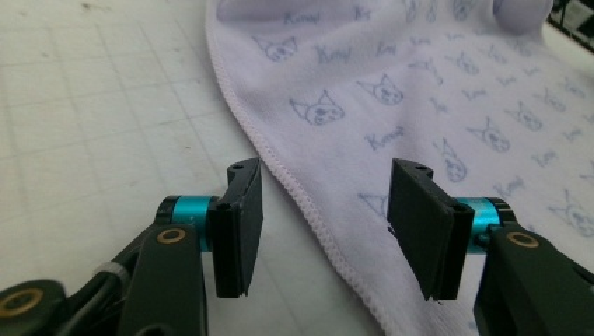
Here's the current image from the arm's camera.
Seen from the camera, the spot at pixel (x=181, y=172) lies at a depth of 11.7 cm.
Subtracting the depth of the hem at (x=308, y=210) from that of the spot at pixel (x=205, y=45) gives 6.3 cm.
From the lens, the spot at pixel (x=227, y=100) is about 13.6 cm away.
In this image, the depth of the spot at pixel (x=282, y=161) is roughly 11.6 cm.
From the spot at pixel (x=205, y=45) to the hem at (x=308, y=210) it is 11.7 cm.
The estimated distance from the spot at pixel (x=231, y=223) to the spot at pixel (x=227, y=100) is 8.1 cm.
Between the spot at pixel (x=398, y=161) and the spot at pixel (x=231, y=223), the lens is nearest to the spot at pixel (x=231, y=223).
